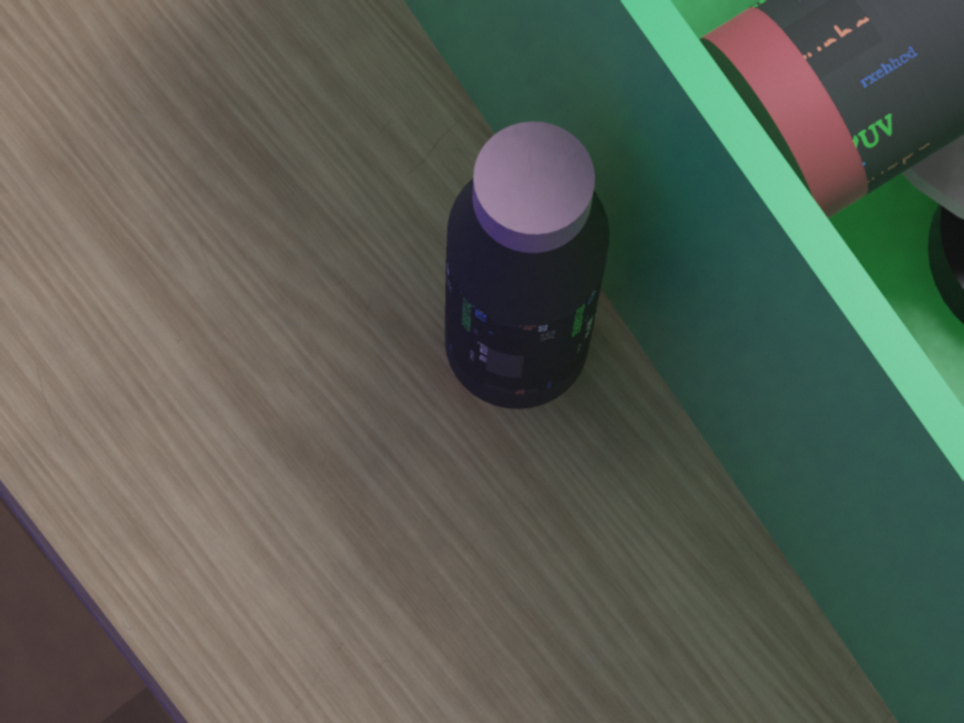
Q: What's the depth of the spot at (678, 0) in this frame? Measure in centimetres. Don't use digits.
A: Seventy-seven centimetres
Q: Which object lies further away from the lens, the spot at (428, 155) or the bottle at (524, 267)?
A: The spot at (428, 155)
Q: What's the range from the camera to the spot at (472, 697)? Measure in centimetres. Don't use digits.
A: Seventy centimetres
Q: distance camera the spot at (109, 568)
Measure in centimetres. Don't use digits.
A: Seventy-one centimetres
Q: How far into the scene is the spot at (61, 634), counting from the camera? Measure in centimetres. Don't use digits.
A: One hundred fifty-six centimetres
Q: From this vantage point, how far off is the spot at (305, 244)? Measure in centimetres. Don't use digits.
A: Seventy-five centimetres
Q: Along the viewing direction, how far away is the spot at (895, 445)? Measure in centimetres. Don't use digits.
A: Fifty-eight centimetres
